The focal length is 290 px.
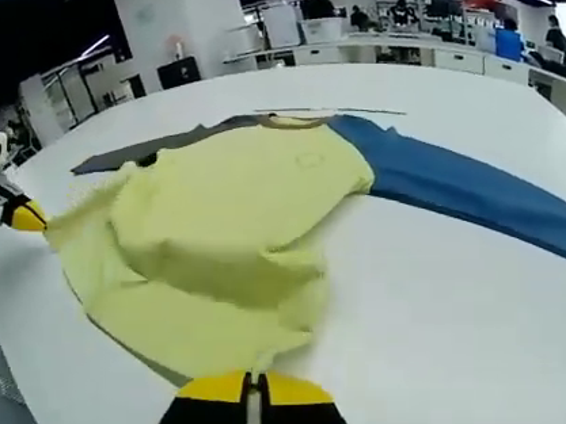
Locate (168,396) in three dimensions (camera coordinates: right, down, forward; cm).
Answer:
(-6.1, 10.2, 12.5)

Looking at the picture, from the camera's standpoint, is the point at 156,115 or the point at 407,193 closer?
the point at 407,193

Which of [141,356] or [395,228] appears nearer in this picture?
[141,356]

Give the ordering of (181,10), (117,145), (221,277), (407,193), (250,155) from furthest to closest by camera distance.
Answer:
1. (181,10)
2. (117,145)
3. (250,155)
4. (407,193)
5. (221,277)

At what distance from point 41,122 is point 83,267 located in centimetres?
641.9

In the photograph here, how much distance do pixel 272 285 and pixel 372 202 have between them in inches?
5.10

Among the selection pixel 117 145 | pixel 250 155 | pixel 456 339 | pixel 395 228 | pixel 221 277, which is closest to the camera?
pixel 456 339

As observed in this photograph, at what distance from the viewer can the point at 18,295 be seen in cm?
21.0

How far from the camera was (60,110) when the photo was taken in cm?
446.8

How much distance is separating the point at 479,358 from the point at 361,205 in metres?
0.16

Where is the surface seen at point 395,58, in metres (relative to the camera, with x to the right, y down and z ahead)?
(1.941, -2.585, 4.051)

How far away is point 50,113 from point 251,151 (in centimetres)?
652.9

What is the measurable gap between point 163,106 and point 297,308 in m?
0.94

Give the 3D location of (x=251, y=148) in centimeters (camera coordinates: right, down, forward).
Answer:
(-4.0, -8.4, 36.8)

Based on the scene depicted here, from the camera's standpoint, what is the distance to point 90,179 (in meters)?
0.45

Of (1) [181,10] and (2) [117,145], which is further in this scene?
(1) [181,10]

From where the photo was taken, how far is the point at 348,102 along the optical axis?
50.1 centimetres

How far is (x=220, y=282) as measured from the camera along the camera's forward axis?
16.8 cm

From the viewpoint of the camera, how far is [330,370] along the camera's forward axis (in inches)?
5.10

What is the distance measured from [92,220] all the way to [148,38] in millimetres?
3145

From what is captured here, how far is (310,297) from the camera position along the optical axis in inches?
5.89

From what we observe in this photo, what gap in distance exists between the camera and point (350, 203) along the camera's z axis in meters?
0.24

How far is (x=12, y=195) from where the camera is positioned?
248 millimetres
